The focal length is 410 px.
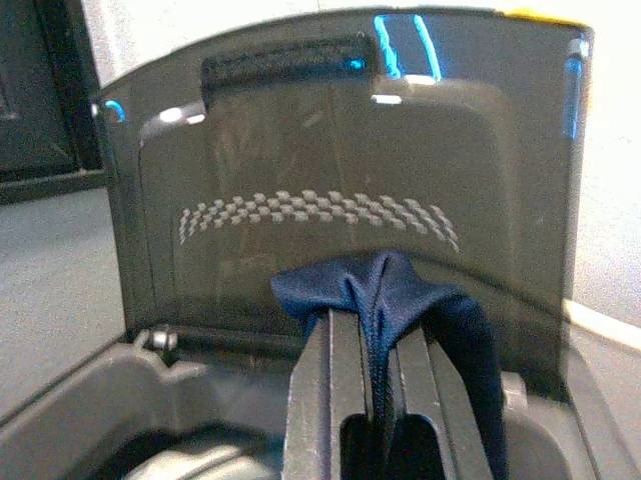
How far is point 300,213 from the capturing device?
34.9 centimetres

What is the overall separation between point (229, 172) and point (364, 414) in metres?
0.325

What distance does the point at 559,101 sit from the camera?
248 millimetres

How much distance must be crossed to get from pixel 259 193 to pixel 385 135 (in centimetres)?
12.5

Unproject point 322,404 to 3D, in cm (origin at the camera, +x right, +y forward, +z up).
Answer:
(0.0, 6.8, -2.9)

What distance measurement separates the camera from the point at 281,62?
319 millimetres

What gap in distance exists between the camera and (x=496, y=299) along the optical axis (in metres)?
0.289

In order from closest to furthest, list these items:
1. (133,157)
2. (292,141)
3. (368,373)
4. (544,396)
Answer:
(368,373) < (544,396) < (292,141) < (133,157)

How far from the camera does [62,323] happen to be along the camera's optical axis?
525 mm

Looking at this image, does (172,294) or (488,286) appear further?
(172,294)

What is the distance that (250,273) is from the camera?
15.07 inches

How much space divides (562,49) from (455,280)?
163 mm

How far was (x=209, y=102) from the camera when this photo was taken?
13.93 inches

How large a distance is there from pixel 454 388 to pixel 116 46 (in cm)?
66.3

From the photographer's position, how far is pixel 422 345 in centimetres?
7.8

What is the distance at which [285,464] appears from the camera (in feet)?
0.197

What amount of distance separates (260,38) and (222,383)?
307 millimetres

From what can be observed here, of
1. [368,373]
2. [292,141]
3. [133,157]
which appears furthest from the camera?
[133,157]

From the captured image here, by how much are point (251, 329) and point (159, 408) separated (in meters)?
0.125

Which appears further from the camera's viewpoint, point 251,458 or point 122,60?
point 122,60

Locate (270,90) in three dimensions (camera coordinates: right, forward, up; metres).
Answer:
(-0.041, 0.329, 0.118)

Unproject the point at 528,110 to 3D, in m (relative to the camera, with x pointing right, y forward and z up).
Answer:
(0.132, 0.256, 0.080)
